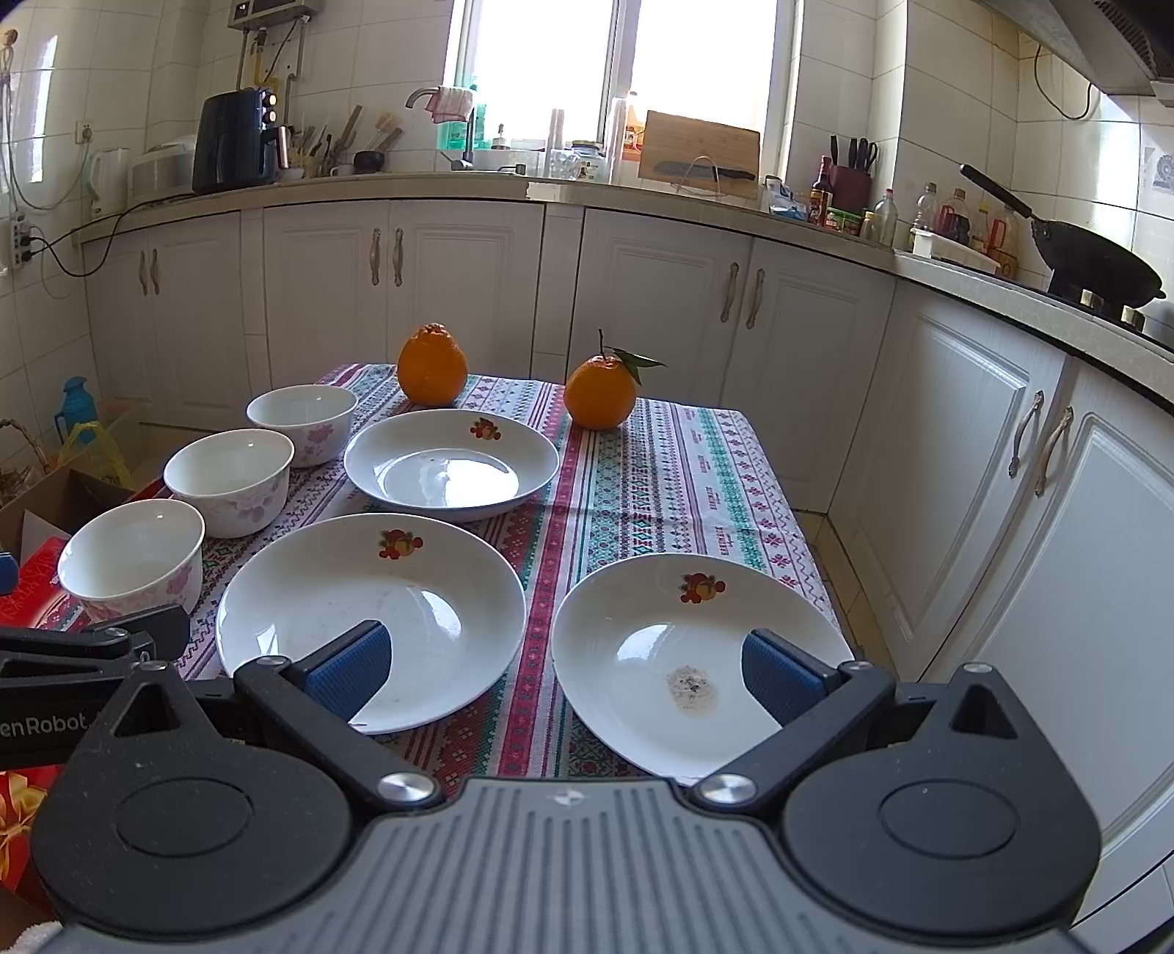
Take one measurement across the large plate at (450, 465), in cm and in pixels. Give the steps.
Actual span ≈ 17.9 cm
Opposite edges: (348, 445), (549, 480)
Span in pixels = √((549 - 348)² + (480 - 445)²) = 204 px
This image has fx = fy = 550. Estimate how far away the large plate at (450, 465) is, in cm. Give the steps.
Depth = focal length · actual span / span in pixels = 550 · 17.9 / 204 = 48.3 cm
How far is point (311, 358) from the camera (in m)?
1.323
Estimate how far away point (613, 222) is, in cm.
109.2
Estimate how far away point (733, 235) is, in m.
1.073
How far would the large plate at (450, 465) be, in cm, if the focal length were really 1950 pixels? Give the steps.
Depth = focal length · actual span / span in pixels = 1950 · 17.9 / 204 = 171.1 cm
